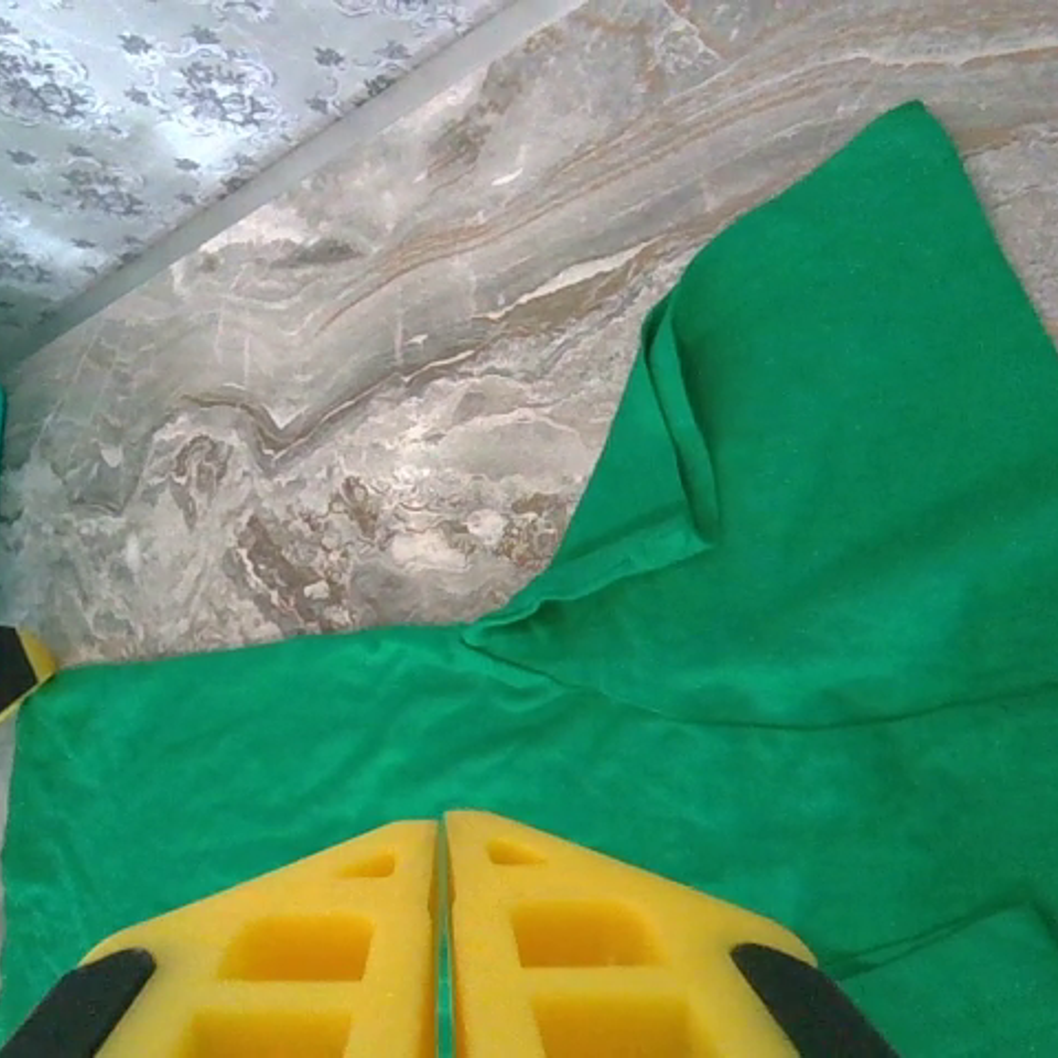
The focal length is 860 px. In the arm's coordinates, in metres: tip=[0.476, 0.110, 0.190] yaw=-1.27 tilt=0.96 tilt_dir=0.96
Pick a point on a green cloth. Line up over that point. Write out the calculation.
Green cloth: at (814, 671)
Spot straight below the gripper: (880, 796)
Error right in the picture ≈ -0.012 m
Error up in the picture ≈ 0.032 m
Picture right, in the arm's axes = (cos(yaw), sin(yaw)) = (cos(-1.27), sin(-1.27)) = (0.296, -0.955)
Picture up, in the arm's axes = (-sin(yaw), cos(yaw)) = (0.955, 0.296)
Move = error right * picture right + error up * picture up = -0.012 * (0.296, -0.955) + 0.032 * (0.955, 0.296) = (0.027, 0.021) m
Goal = tip + move = (0.476, 0.110) + (0.027, 0.021) = (0.503, 0.131) m
Distance to move = sqrt(0.027^2 + 0.021^2) = 0.034 m
Lined up already (within 0.02 m)? 0.034 >= 0.02, so no
